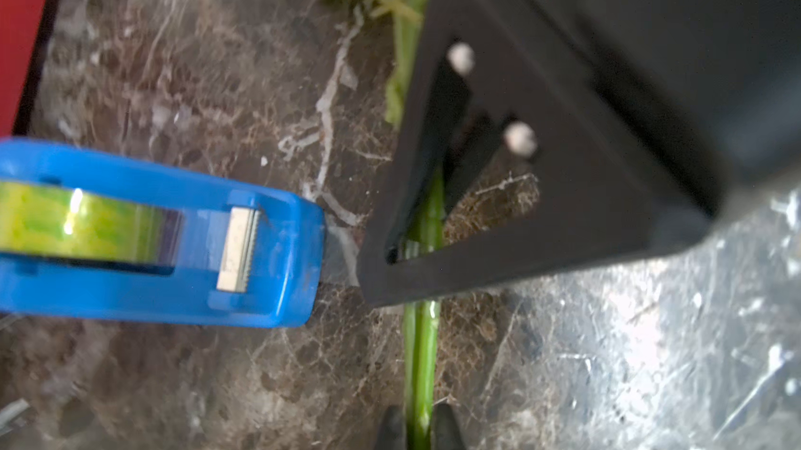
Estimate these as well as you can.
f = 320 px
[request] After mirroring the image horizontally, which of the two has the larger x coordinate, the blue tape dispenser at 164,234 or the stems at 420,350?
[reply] the blue tape dispenser
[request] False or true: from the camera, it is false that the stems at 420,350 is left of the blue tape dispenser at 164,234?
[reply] true
